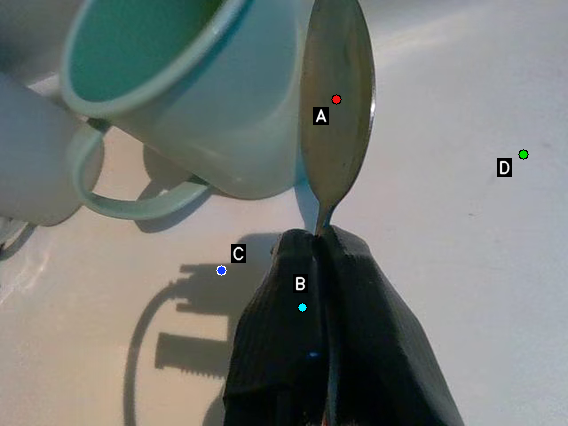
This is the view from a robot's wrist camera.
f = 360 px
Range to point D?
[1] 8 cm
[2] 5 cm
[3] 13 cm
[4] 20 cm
[3] 13 cm
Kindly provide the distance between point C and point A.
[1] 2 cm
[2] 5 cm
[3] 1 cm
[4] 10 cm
[4] 10 cm
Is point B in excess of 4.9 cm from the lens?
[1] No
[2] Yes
[2] Yes
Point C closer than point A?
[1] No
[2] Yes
[1] No
